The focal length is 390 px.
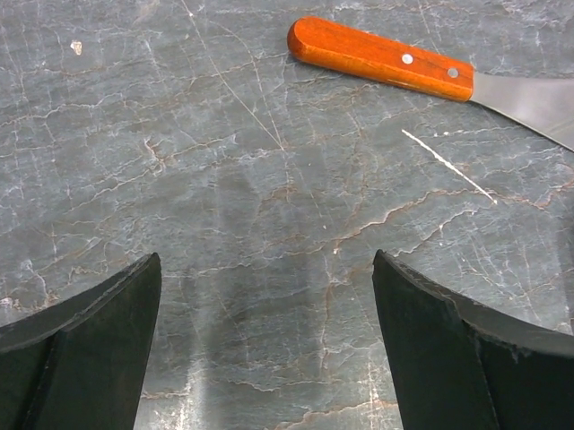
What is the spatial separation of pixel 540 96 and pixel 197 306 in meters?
0.251

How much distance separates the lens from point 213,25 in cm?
24.0

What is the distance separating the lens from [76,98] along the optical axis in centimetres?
21.5

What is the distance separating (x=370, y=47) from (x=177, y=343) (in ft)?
0.638

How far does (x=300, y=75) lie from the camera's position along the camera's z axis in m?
0.237

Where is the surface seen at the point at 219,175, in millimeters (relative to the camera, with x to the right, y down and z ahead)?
(-38, -22, 213)

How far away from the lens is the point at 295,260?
20.5cm

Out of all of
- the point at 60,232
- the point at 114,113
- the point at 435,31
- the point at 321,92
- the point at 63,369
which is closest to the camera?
the point at 63,369

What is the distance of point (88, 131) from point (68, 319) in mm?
157

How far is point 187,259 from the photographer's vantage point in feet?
0.650

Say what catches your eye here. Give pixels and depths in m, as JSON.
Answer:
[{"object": "scraper", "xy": [390, 63], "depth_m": 0.227}, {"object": "table", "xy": [67, 134], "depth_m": 0.208}]

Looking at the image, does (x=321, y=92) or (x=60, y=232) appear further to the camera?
(x=321, y=92)

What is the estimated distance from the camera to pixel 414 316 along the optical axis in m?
0.109

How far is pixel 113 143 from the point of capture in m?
0.210

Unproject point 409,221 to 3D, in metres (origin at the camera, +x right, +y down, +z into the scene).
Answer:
(0.068, 0.004, 0.220)

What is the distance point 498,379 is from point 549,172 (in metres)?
0.218

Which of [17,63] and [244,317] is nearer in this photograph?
[244,317]

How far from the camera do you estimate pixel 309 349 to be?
7.63 inches
